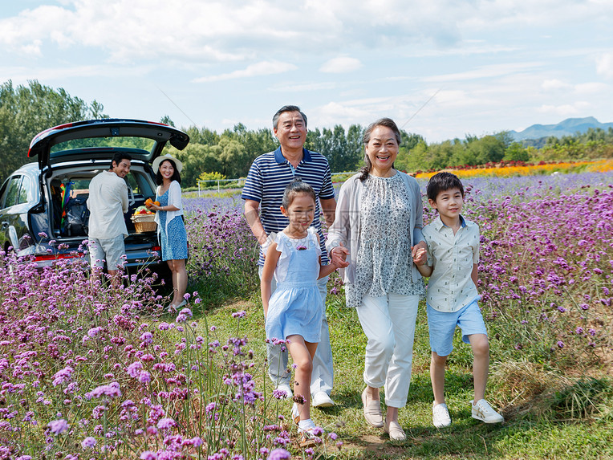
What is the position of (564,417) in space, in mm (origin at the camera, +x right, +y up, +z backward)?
(1582, -1147, -3307)

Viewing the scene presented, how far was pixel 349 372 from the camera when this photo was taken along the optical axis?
4.62m

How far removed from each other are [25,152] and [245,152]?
63.0 ft

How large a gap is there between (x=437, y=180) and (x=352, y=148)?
2.52 metres

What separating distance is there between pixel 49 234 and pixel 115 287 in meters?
1.71

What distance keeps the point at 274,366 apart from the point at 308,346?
2.46 ft

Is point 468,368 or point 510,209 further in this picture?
point 510,209

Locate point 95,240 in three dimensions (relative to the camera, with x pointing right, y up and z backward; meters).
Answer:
(-2.43, -0.12, -6.12)

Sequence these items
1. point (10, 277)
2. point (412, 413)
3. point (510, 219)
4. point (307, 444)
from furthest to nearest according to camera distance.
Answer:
point (510, 219) > point (10, 277) > point (412, 413) > point (307, 444)

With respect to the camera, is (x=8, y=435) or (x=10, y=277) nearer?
(x=8, y=435)

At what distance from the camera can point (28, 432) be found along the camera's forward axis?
265 cm

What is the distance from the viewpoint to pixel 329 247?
3.47m

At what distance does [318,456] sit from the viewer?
3.02 metres

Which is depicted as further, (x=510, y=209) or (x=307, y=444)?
(x=510, y=209)

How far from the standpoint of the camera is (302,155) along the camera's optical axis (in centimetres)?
393

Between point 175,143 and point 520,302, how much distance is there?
4327 mm

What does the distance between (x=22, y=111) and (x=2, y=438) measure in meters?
54.4

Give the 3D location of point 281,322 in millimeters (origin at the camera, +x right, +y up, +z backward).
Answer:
(-153, -558, -3239)

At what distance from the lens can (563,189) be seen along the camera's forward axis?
32.1 ft

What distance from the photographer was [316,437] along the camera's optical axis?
7.70 feet

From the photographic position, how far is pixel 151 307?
598cm

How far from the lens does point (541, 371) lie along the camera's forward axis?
3762 millimetres

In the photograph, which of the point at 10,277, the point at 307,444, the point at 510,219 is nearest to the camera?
the point at 307,444
